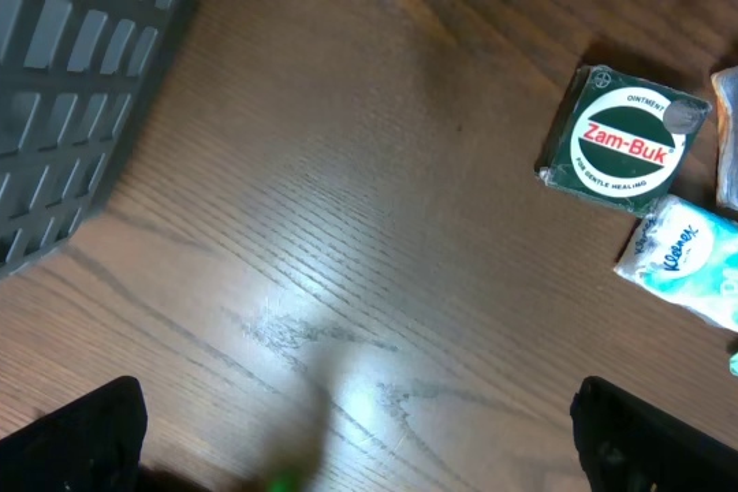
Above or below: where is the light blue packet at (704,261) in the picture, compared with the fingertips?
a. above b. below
a.
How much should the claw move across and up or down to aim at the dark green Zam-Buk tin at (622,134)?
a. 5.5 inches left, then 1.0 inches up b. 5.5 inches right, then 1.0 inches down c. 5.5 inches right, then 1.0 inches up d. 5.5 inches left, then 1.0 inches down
c.
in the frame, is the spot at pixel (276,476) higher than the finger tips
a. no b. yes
a.
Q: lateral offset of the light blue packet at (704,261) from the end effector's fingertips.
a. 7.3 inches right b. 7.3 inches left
a.
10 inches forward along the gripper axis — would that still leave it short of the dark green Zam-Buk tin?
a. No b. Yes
a.
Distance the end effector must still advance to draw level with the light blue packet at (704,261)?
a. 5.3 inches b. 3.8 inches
a.
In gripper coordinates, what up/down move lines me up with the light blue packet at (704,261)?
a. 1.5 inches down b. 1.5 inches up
a.
